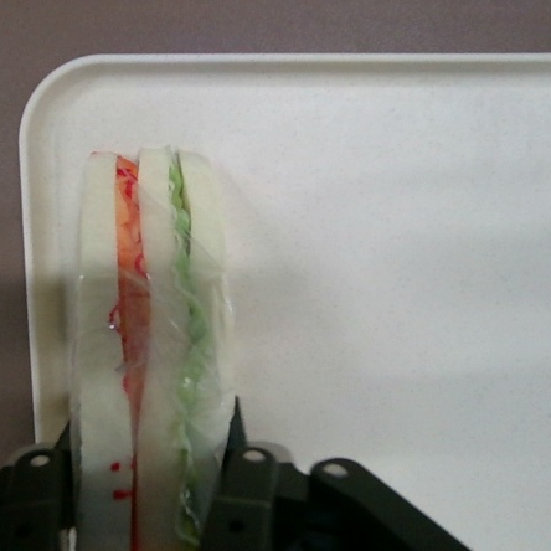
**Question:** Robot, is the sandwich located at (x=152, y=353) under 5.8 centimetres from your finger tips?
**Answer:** yes

